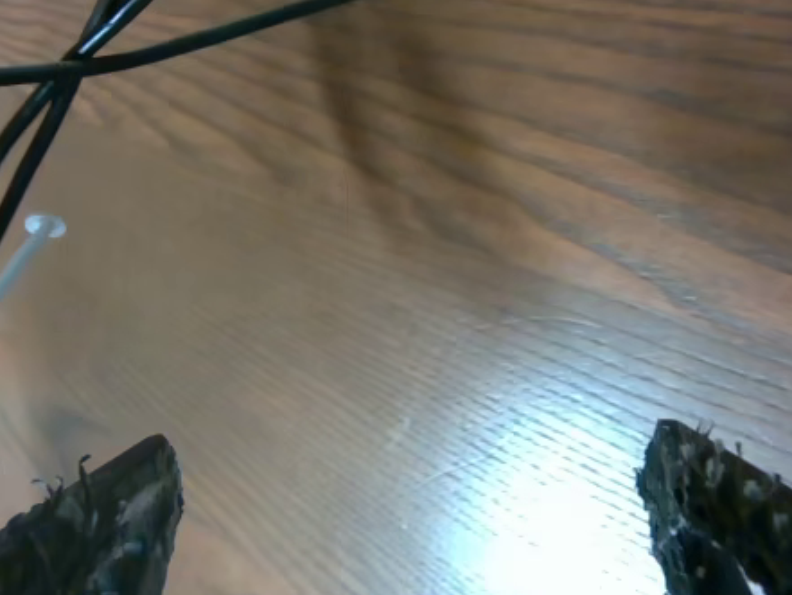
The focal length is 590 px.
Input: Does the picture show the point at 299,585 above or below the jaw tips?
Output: below
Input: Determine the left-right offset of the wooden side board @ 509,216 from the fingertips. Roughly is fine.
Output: right 39 millimeters
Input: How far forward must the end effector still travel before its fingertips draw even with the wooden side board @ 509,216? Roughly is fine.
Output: roughly 118 millimeters
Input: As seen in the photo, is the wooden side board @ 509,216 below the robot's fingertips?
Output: no
